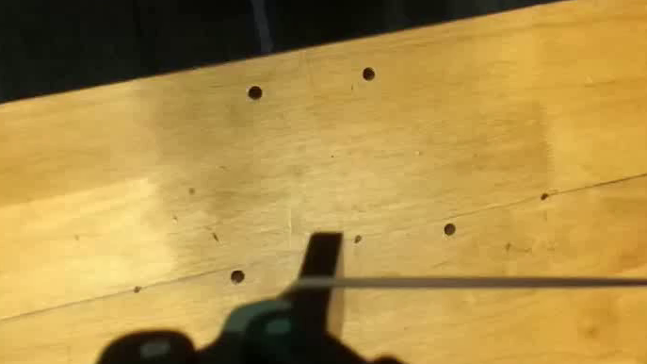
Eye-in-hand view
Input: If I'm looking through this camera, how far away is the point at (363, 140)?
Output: 49.3 cm.
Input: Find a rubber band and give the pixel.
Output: No rubber band in this image.
